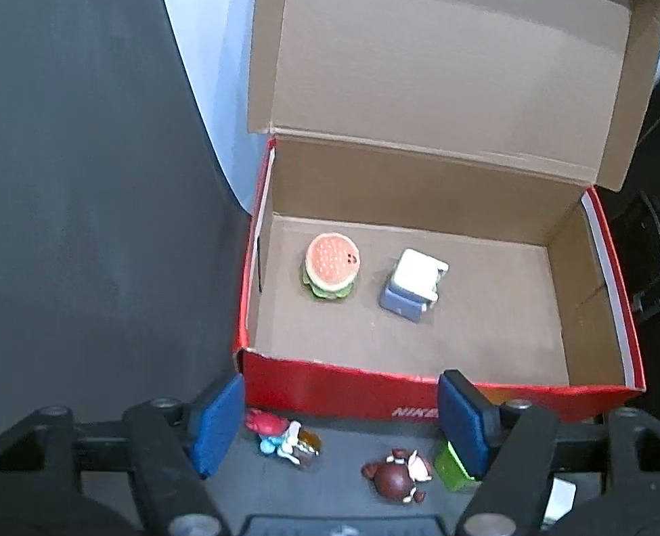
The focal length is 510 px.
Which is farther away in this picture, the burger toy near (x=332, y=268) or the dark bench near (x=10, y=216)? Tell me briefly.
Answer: It would be the burger toy.
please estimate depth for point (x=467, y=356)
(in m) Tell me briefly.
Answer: About 0.466 metres from the camera.
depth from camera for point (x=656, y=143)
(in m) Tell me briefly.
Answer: Estimated at 0.467 metres.
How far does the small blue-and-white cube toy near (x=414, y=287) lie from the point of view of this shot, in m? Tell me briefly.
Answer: I'd say 0.445 metres.
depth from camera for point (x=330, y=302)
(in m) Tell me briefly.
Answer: 0.477 metres.
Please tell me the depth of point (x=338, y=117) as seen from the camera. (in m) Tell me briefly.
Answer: About 0.431 metres.
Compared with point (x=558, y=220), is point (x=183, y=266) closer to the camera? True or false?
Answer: true
